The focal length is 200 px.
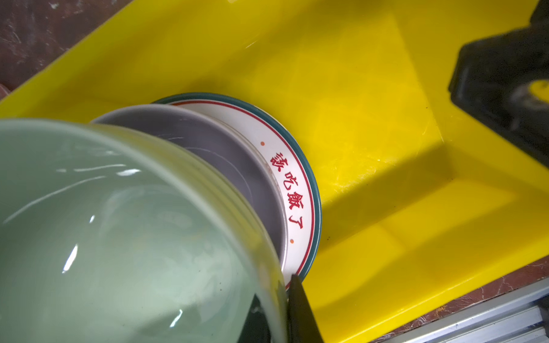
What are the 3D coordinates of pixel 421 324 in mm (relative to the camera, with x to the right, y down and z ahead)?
(187, 181, 258)

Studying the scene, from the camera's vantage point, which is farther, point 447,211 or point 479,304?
point 479,304

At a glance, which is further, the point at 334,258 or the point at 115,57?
the point at 334,258

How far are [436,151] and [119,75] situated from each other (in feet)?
0.923

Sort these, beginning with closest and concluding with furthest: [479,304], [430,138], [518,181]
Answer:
1. [518,181]
2. [430,138]
3. [479,304]

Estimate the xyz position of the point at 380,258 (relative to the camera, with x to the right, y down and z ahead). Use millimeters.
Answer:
(95, 73, 182)

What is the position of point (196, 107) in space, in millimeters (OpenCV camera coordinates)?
(-63, -49, 168)

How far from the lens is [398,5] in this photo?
0.587ft

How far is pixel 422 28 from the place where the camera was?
169mm

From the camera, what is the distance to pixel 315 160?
215 millimetres

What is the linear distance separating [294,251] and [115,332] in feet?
0.430

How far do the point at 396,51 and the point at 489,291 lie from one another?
29.0 centimetres

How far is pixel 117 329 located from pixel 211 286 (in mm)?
55

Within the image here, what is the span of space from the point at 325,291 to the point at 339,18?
236 millimetres

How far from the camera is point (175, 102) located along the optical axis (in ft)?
0.540

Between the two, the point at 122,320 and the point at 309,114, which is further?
the point at 309,114

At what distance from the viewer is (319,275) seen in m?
0.205

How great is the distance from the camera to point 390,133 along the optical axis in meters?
0.207

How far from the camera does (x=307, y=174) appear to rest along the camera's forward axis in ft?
0.571

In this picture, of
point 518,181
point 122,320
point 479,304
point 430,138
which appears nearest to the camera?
point 122,320

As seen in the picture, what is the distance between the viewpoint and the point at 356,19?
18.8 cm

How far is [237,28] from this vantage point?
0.526 ft

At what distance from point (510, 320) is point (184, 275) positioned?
1.266 feet
